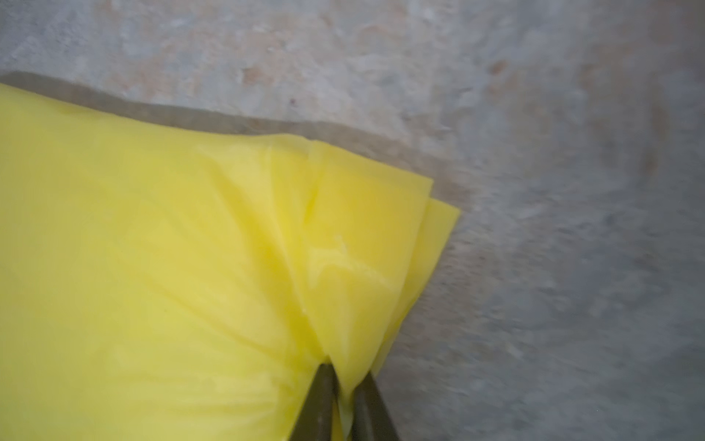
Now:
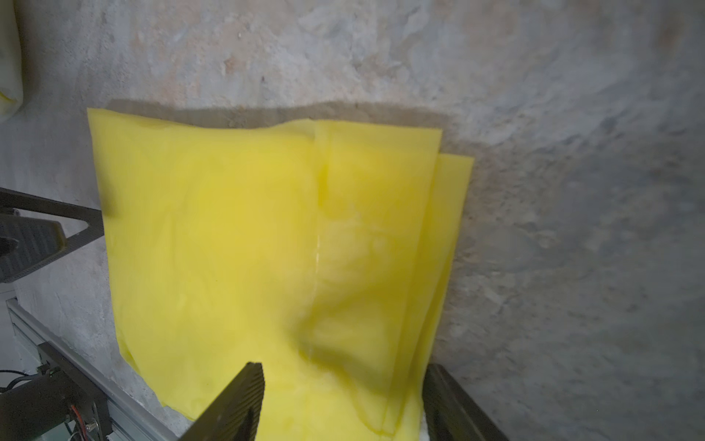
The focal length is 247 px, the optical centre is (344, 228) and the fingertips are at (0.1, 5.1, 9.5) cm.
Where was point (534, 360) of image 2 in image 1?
[544, 411]
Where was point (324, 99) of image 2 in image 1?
[365, 141]
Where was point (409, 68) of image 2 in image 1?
[457, 136]
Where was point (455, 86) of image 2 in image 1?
[497, 162]
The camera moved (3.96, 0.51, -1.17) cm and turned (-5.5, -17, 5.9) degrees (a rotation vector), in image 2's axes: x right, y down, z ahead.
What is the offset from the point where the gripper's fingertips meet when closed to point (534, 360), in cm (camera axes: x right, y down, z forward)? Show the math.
In image 1: (544, 411)
Lens distortion: small
Without the rotation = (544, 411) rotated by (5.5, 17, -5.9) degrees = (710, 406)
Disparity in x = 710 - 534 = 176 px
Pixels from centre = 710 - 344 = 366 px
Depth = (focal length · move right - pixels from centre · move ahead) / disparity = (247 · 3.96 - 366 · (-1.17)) / 176 = (978.12 - (-428.22)) / 176 = 1406.34 / 176 = 8.0 cm
Right of the camera ≈ 6.2 cm
Down from the camera ≈ 4.0 cm
Offset = (right, down, depth) - fingertips = (6.2, 4.0, 8.0) - (0.1, 5.1, 9.5) = (6.1, -1.1, -1.5) cm
If I closed now, would that point be between the fingertips? no
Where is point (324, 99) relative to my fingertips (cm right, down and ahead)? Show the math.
In image 1: (365, 141)
Lens distortion: small
Without the rotation = (365, 141) rotated by (5.5, 17, -5.9) degrees = (434, 100)
Disparity in x = 434 - 324 = 110 px
Pixels from centre = 434 - 344 = 90 px
Depth = (focal length · move right - pixels from centre · move ahead) / disparity = (247 · 3.96 - 90 · (-1.17)) / 110 = (978.12 - (-105.3)) / 110 = 1083.42 / 110 = 9.8 cm
Right of the camera ≈ -0.8 cm
Down from the camera ≈ -4.8 cm
Offset = (right, down, depth) - fingertips = (-0.8, -4.8, 9.8) - (0.1, 5.1, 9.5) = (-0.9, -9.9, 0.3) cm
If I closed now, would that point be between the fingertips? no
